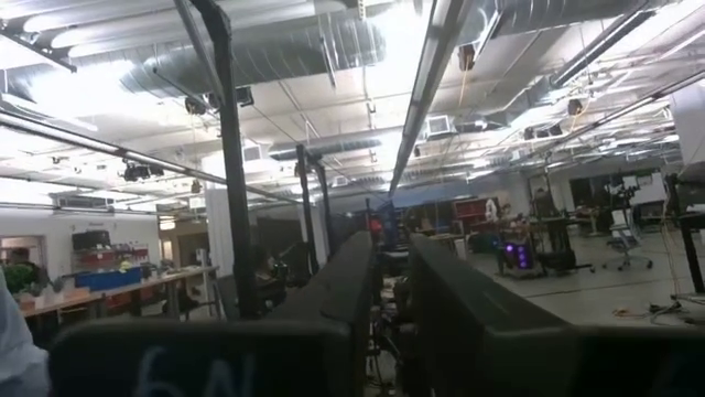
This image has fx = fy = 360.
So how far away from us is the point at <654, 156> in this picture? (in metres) Around 4.08 meters.
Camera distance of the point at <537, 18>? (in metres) Around 2.20 meters.
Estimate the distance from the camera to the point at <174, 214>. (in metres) Around 4.55 meters.
